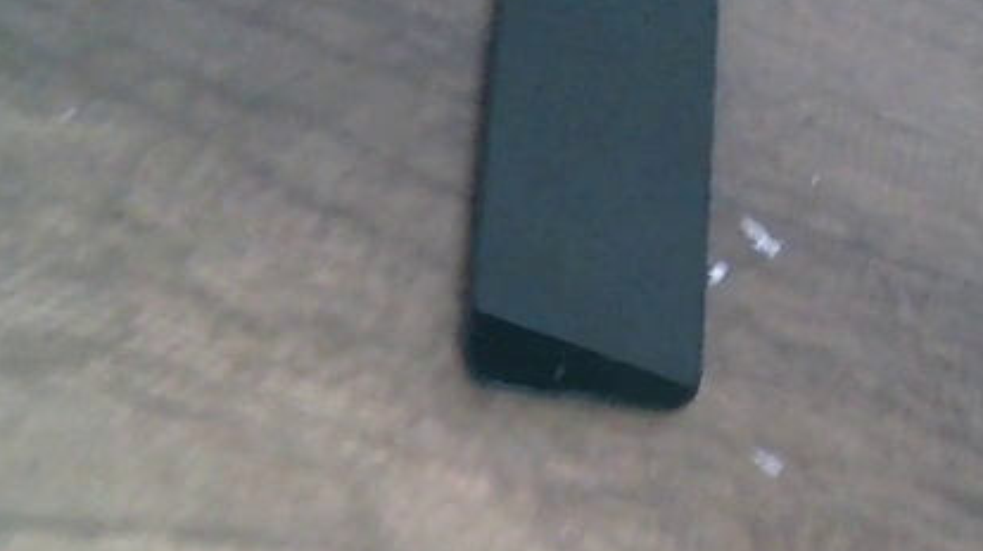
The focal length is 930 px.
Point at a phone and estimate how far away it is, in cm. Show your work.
Pixel: (599, 98)
Edges: (479, 159), (709, 176)
Span in pixels = sqrt((709 - 479)^2 + (176 - 159)^2) = 231 px
Physical span ≈ 7.1 cm
Distance = focal length * physical span / span in pixels = 930 * 7.1 / 231 = 28.6 cm
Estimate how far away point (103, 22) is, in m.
0.260
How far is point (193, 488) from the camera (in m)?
0.248
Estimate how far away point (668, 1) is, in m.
0.292
